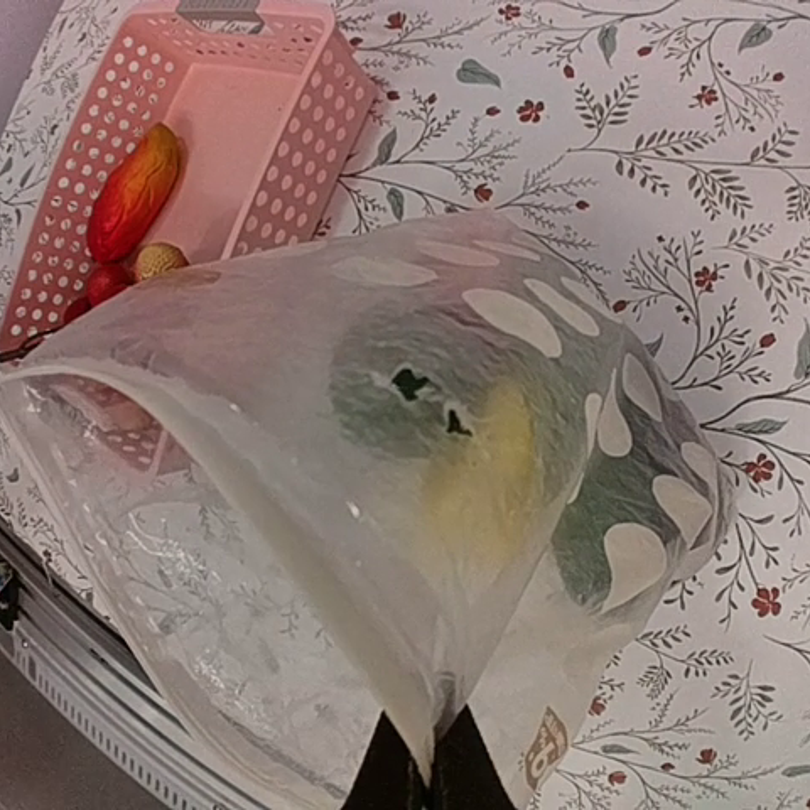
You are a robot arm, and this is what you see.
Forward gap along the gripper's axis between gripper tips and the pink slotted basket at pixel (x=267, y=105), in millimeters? approx. 364mm
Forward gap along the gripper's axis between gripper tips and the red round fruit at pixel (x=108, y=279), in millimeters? approx. 316mm
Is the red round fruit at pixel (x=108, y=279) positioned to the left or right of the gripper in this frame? left
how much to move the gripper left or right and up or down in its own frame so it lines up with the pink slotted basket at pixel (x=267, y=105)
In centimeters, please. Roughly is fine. left by 11cm / up by 12cm
